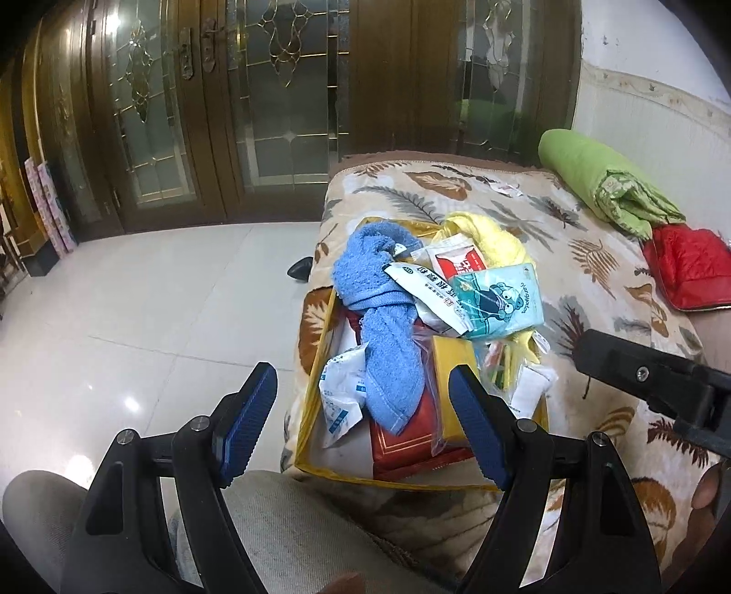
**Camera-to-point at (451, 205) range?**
46.5 centimetres

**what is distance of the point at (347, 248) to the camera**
24.5 centimetres

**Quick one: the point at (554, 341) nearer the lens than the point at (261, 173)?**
yes

